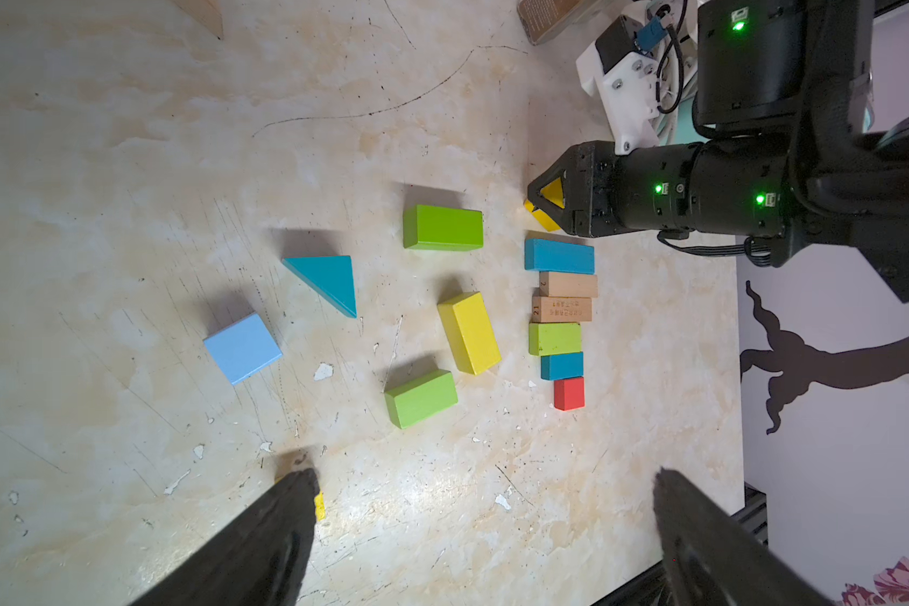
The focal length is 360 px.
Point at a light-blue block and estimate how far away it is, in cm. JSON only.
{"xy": [242, 346], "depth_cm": 21.1}
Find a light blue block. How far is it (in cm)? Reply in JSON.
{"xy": [547, 256], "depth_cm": 36.5}
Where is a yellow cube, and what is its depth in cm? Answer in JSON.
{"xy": [465, 314], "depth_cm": 29.4}
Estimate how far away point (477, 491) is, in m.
0.326
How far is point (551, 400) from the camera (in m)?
0.380
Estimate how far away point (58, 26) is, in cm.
19.6
